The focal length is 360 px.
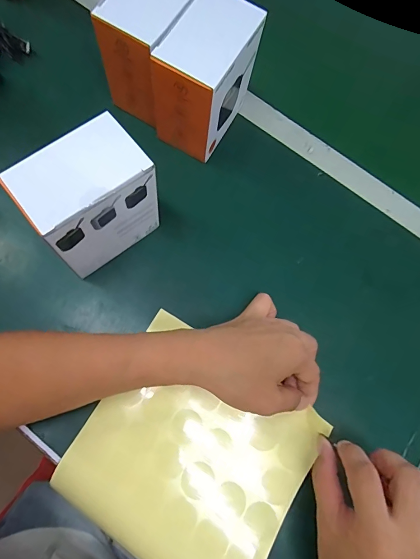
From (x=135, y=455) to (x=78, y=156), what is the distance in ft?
0.837

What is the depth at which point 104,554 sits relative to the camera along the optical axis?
16.82 inches

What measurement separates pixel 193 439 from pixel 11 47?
47.9 centimetres

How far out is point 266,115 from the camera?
0.422 metres

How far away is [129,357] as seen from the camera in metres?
0.259

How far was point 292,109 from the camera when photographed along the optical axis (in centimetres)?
86.6

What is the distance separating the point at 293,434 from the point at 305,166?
0.941 feet

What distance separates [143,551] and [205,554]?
2.05 inches

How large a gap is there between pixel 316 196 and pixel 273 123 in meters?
0.103

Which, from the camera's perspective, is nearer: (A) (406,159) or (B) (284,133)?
(B) (284,133)

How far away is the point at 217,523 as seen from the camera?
0.307m

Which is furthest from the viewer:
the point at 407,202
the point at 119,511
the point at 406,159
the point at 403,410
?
the point at 406,159

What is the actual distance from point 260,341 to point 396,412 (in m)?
0.174

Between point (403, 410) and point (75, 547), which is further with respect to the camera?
point (75, 547)

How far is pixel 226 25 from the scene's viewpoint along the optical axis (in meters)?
0.307

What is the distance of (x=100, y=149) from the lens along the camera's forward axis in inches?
10.37

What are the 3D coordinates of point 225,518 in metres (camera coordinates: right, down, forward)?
(0.013, 0.206, 0.309)

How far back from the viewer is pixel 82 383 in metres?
0.249

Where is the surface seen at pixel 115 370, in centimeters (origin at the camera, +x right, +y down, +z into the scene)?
(-6.8, 6.5, 25.2)

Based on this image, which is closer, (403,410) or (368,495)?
(368,495)

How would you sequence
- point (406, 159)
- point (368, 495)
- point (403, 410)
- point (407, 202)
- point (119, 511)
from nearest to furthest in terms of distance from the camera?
point (368, 495)
point (119, 511)
point (403, 410)
point (407, 202)
point (406, 159)

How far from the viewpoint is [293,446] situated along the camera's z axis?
12.94 inches

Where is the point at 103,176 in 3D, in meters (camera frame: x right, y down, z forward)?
(-0.079, -0.077, 0.259)
